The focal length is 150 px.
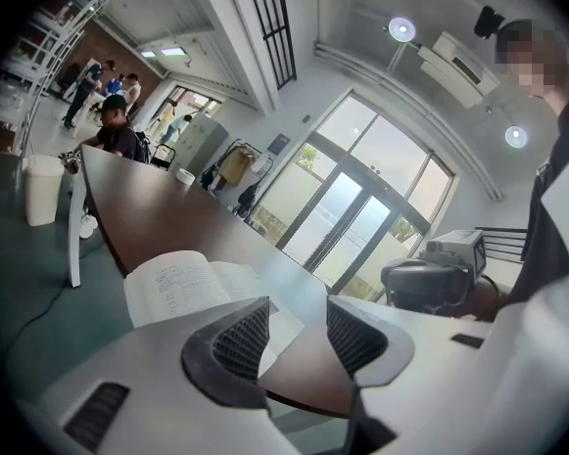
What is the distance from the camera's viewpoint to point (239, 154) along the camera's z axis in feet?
8.49

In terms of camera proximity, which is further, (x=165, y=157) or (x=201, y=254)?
(x=165, y=157)

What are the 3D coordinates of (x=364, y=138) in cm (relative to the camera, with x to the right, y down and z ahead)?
(183.7, -209.1, 283.0)

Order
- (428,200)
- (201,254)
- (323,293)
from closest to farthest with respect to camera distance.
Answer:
(201,254) < (323,293) < (428,200)

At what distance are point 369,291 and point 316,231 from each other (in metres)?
1.86

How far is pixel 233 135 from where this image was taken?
3.02 meters

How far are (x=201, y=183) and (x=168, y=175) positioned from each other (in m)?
2.37

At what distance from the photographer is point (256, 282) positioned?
16.36 inches

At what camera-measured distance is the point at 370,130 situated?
9.170 ft

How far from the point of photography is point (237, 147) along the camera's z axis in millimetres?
2553

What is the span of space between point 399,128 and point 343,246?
3.34 meters

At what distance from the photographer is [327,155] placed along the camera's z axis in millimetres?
2985

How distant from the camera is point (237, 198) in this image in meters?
2.91

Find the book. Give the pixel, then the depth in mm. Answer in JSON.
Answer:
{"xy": [182, 283], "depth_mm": 219}

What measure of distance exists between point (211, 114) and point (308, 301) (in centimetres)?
504.0

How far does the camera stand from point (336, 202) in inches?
117.85

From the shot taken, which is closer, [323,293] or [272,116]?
[323,293]

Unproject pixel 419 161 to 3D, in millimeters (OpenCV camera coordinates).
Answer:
(3278, -1621, 2597)
